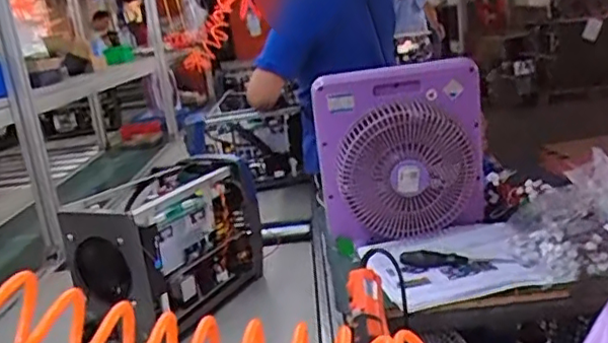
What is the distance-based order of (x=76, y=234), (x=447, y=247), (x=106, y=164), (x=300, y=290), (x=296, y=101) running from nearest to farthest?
(x=76, y=234)
(x=447, y=247)
(x=300, y=290)
(x=296, y=101)
(x=106, y=164)

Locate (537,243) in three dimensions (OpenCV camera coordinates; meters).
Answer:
(0.400, 0.122, 1.059)

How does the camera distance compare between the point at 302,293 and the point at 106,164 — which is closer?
the point at 302,293

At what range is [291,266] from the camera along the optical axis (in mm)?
1292

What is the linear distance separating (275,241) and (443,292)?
0.516 meters

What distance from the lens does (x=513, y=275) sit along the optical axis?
102.5 cm

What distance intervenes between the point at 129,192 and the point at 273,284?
35.2 centimetres

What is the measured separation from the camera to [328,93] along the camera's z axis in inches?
45.73

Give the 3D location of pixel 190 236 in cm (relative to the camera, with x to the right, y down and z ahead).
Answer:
(-19.9, 11.4, 107.9)

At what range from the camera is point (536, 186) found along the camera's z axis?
1275 millimetres

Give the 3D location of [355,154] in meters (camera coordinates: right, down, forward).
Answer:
(0.094, -0.031, 1.132)

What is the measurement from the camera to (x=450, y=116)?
45.45 inches

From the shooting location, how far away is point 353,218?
1.191 metres

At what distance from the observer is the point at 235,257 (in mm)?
1188

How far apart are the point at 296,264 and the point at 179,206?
1.127ft

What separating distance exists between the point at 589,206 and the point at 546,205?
7.9cm

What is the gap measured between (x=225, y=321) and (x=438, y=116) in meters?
0.543

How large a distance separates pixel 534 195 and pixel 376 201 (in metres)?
0.346

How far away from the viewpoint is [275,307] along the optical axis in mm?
1252

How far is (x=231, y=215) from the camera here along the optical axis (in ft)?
3.779

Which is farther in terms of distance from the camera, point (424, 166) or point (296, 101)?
point (296, 101)

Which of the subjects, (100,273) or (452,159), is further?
(452,159)

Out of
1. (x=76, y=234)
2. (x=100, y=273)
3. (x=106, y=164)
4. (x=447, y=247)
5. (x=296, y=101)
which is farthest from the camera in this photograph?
(x=106, y=164)
